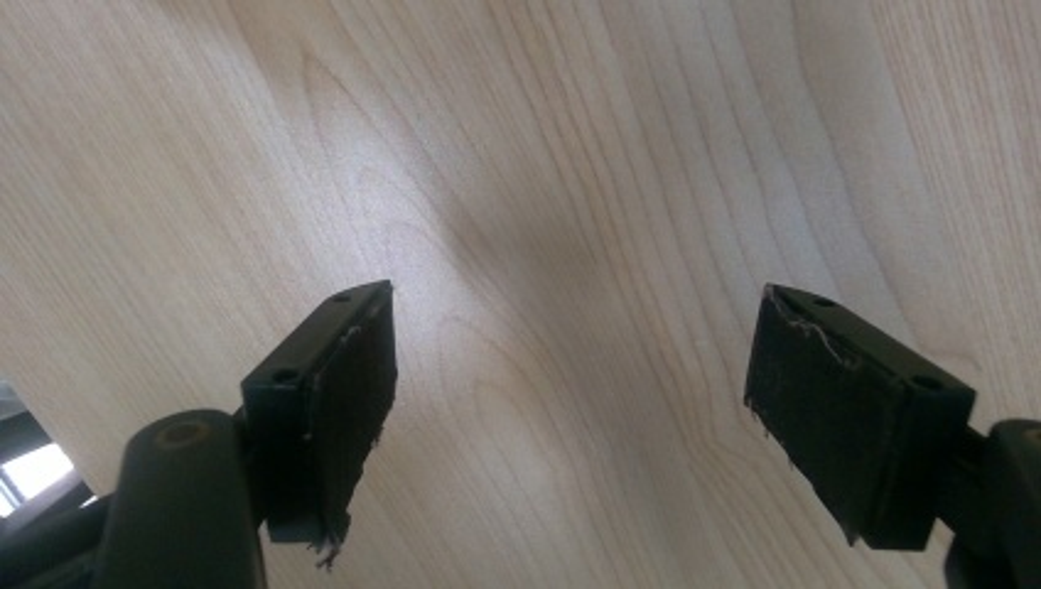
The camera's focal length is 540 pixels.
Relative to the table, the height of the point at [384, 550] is 0.000 metres.
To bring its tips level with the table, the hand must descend 0.035 metres.
